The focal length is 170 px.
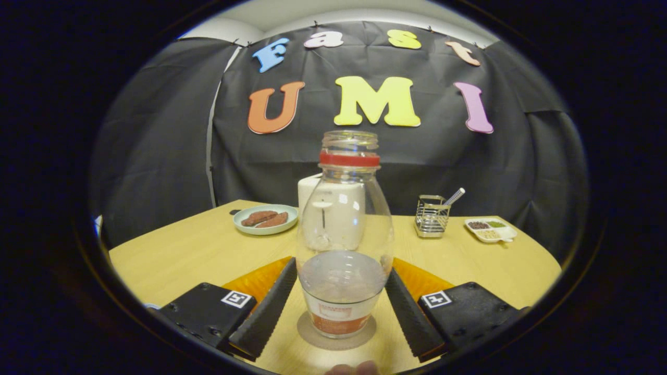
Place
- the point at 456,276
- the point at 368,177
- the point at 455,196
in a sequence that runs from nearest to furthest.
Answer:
the point at 368,177, the point at 456,276, the point at 455,196

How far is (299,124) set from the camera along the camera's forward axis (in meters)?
0.67

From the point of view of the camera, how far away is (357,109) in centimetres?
59.3

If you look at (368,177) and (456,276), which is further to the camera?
(456,276)

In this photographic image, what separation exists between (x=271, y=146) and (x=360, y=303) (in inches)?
30.50

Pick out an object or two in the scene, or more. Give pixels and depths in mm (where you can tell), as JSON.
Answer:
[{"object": "light plate", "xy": [266, 219], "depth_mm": 488}, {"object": "round grey coaster", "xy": [312, 336]}, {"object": "white cup", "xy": [307, 190]}, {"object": "wooden table", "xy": [182, 250]}, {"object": "wire holder", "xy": [431, 215]}, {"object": "clear bottle", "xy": [345, 229]}]

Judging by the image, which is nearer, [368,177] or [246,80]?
[368,177]

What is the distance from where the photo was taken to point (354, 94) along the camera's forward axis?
58.6cm

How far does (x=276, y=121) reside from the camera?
694mm

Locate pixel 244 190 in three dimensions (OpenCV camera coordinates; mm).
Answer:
(-496, -19, 807)

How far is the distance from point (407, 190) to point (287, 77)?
0.86 m

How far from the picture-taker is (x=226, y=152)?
804 mm

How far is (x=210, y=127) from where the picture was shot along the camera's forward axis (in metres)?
0.78

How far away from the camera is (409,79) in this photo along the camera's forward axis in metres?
0.52

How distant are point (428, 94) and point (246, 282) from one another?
0.80m

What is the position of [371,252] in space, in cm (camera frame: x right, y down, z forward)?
(1.9, 3.9, 9.3)

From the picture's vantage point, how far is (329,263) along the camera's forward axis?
0.299 feet

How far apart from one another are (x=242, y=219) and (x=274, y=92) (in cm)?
71.9
